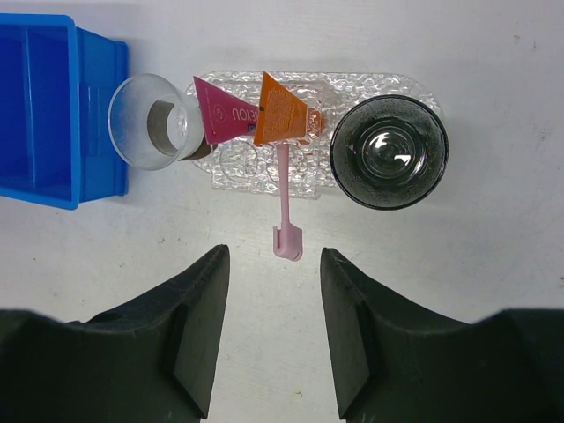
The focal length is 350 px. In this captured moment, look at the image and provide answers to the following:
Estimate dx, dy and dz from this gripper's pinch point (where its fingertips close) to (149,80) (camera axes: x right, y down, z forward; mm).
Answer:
(-109, -130, 147)

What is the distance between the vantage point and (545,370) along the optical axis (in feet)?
0.099

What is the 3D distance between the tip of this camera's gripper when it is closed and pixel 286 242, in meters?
0.115

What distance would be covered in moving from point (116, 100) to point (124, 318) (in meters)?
0.289

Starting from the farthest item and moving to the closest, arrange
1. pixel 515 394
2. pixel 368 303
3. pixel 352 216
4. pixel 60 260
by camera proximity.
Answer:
pixel 60 260, pixel 352 216, pixel 368 303, pixel 515 394

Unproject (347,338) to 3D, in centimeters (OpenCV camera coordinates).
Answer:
(1.8, 3.3, 9.0)

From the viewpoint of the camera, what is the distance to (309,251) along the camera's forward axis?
39.9 centimetres

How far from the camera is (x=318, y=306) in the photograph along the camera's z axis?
407 mm

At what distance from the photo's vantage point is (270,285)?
1.380 feet

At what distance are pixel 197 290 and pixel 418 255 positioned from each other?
0.320 metres

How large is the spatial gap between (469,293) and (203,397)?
339 mm

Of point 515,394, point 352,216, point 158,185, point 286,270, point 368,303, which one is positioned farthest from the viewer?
point 158,185

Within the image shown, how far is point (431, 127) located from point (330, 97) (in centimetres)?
14.0

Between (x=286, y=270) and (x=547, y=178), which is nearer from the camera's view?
(x=547, y=178)

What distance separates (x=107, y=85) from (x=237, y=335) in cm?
34.1

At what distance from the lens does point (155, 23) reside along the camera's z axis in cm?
40.1

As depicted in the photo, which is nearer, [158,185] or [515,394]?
[515,394]

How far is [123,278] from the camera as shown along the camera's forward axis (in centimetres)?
48.5

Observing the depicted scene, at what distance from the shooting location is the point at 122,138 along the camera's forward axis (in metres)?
0.320

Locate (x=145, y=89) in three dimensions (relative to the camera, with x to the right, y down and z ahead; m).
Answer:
(-0.122, -0.110, 0.313)

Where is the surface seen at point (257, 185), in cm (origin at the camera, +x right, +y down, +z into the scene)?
(-2.6, -2.9, 40.1)

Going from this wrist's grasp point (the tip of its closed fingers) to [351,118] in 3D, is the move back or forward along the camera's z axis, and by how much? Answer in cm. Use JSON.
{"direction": "forward", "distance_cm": 10.8}

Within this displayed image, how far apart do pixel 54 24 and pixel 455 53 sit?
1.286 feet

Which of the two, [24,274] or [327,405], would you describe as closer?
[327,405]

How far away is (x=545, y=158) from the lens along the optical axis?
12.43 inches

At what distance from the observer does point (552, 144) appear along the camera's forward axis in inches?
12.29

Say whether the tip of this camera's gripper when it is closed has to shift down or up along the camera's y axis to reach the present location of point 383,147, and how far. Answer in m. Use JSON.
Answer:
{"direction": "up", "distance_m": 0.073}
